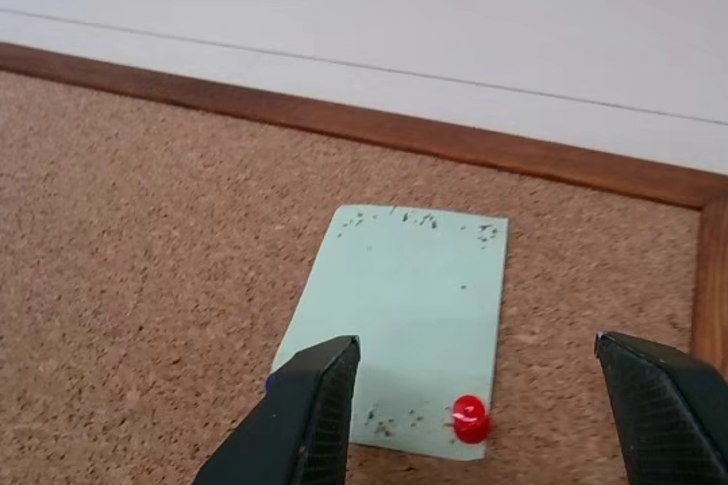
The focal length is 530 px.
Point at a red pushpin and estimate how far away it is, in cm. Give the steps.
Pixel: (469, 411)
Endpoints: (464, 396), (476, 443)
Size in pixels = √((476 − 464)² + (443 − 396)²) = 49 px
Actual size ≈ 1.0 cm
Distance from the camera = focal length × actual size ÷ size in pixels = 530 × 1.0 ÷ 49 = 10.8 cm
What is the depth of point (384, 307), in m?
0.136
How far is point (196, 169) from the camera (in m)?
0.177
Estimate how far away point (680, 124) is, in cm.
21.1
